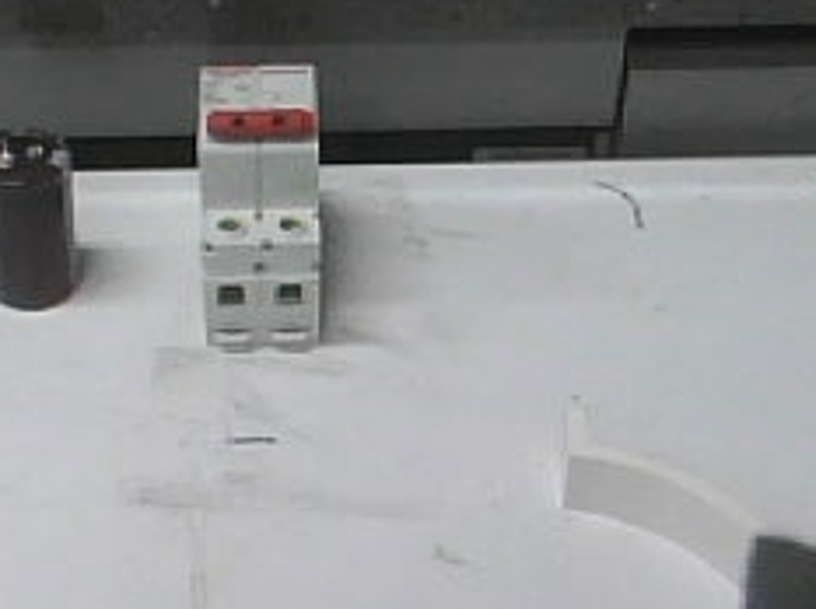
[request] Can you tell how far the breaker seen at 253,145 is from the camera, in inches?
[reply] 19 inches
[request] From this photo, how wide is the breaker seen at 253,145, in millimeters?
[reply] 34 millimeters
